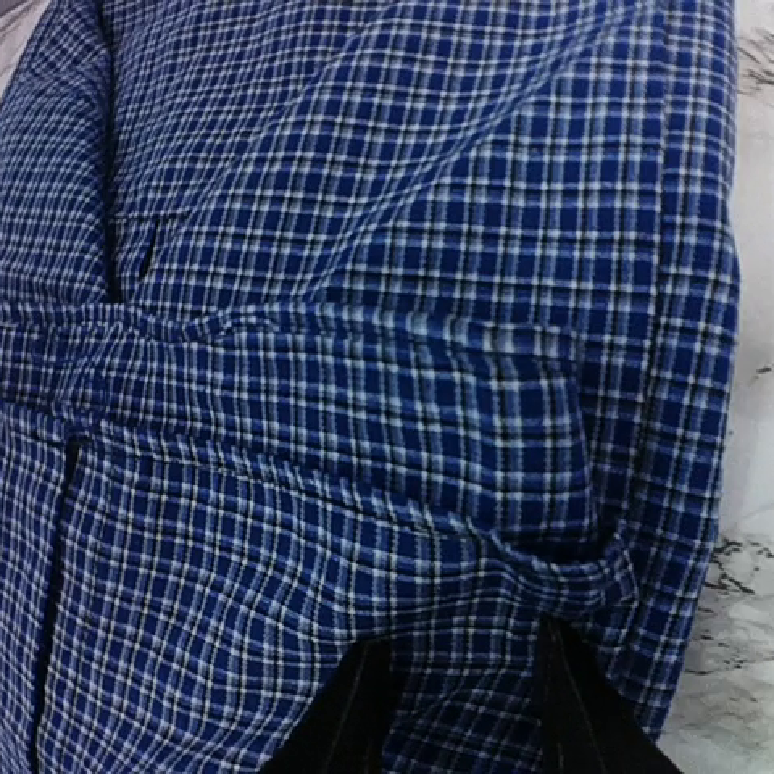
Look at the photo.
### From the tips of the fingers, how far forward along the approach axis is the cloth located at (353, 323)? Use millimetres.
41 mm.

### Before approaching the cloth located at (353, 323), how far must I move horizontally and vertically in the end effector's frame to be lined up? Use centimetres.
Left 2.0 cm, up 5.1 cm.

